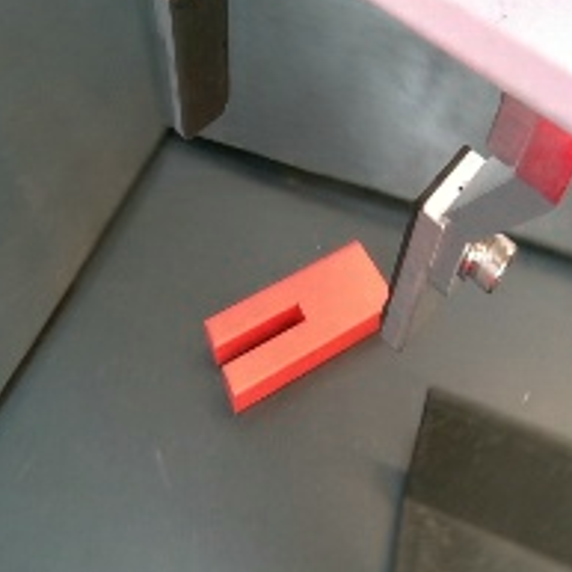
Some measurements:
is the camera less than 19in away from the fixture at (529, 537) yes
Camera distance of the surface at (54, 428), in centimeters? The depth is 23.4cm.
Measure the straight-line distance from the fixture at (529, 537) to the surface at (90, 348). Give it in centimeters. That's roughly 23.2cm.
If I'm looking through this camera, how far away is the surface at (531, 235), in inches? Roughly 11.7in from the viewpoint.
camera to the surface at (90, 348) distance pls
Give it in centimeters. Maybe 25.9cm.
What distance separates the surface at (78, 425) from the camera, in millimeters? 236mm, roughly.
